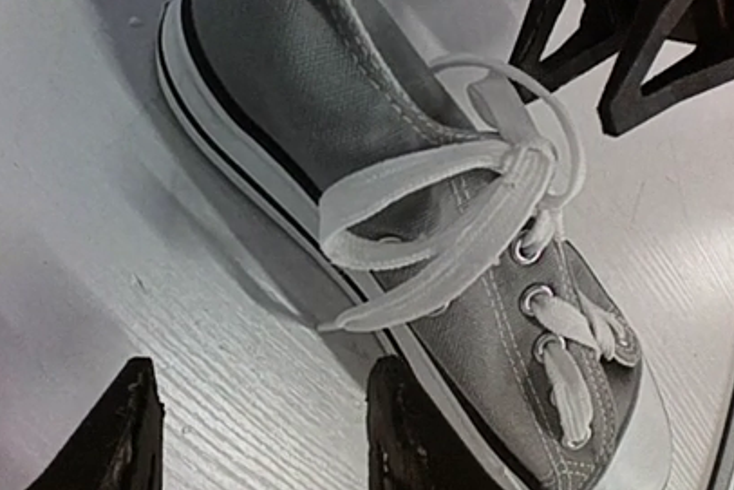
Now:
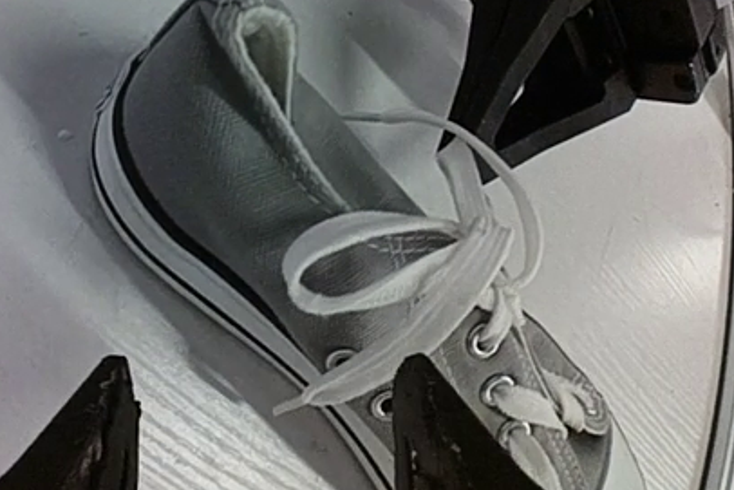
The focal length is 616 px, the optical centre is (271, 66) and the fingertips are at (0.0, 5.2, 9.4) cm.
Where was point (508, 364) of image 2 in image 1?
[549, 273]
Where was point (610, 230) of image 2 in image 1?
[643, 185]
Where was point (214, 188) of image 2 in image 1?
[277, 65]
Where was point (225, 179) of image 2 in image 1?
[288, 56]
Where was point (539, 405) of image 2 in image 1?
[575, 321]
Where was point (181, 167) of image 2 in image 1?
[246, 42]
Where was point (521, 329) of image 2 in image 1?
[561, 245]
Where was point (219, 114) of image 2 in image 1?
out of view
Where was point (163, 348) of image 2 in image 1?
[215, 250]
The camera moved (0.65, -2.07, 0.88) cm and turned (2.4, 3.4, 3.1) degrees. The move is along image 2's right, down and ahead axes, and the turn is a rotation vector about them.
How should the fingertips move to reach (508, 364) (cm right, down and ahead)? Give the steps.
In image 1: (549, 273)
Lens distortion: too large to triangulate
Estimated depth ≈ 14.3 cm
Right of the camera ≈ 6.3 cm
Down from the camera ≈ 7.9 cm
From the fingertips = (right, down, depth) - fingertips = (6.3, 7.9, 14.3) - (0.0, 5.2, 9.4) = (6.3, 2.7, 4.9) cm
Would the fingertips close on that exact spot? no
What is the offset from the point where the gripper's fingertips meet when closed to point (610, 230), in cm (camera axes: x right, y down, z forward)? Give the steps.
In image 1: (643, 185)
Lens distortion: too large to triangulate
Estimated depth ≈ 28.3 cm
Right of the camera ≈ 17.8 cm
Down from the camera ≈ 8.6 cm
From the fingertips = (right, down, depth) - fingertips = (17.8, 8.6, 28.3) - (0.0, 5.2, 9.4) = (17.8, 3.4, 18.9) cm
Would the fingertips close on that exact spot? no
